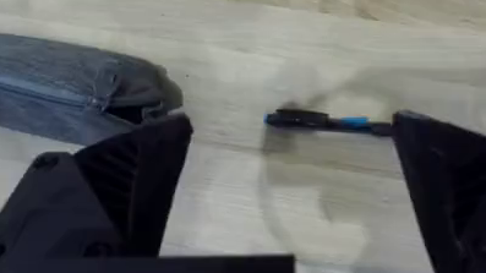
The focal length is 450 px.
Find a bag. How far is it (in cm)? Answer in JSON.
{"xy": [58, 91], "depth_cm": 33.0}
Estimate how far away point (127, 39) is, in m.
0.419
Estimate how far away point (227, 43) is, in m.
0.410
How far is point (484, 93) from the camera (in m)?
0.387
